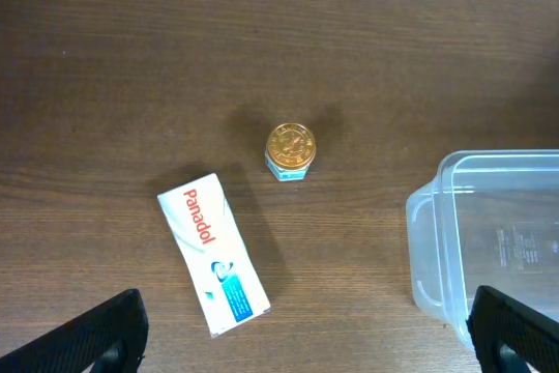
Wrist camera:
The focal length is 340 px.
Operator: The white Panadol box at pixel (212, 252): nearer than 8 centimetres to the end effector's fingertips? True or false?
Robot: false
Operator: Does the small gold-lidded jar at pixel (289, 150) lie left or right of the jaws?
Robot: left
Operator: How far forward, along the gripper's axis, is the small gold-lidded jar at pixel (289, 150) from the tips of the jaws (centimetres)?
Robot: 19
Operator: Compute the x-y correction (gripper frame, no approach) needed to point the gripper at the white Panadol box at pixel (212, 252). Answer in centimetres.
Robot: left: 8, down: 9
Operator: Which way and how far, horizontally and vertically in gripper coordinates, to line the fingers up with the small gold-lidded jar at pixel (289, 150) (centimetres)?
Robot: left: 2, down: 2
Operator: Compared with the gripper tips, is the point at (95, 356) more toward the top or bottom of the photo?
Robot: bottom
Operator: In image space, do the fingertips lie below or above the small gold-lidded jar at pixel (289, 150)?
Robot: below
